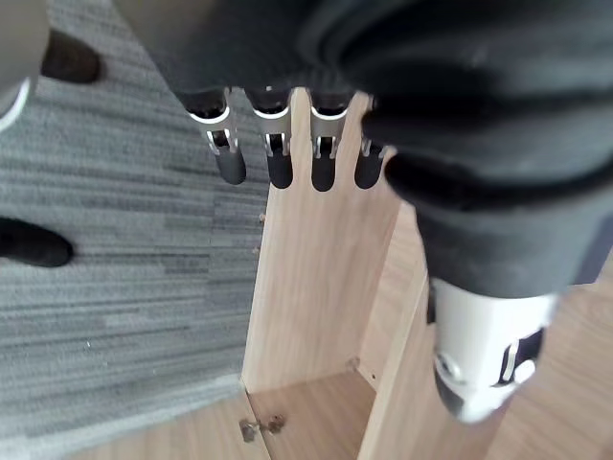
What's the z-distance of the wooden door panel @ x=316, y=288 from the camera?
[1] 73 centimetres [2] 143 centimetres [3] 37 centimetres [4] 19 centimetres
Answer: 1
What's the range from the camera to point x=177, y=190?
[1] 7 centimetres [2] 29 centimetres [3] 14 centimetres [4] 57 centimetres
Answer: 4
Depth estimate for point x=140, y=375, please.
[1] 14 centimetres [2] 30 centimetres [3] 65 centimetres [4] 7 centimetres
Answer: 3
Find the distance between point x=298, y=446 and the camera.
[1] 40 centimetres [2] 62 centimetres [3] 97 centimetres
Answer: 2
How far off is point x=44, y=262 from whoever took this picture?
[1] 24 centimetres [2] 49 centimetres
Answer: 2
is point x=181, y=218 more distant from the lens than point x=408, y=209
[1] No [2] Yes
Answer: 1
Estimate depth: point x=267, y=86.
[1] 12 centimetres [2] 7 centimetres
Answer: 2
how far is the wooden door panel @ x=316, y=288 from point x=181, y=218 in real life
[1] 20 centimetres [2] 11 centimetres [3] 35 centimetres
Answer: 3
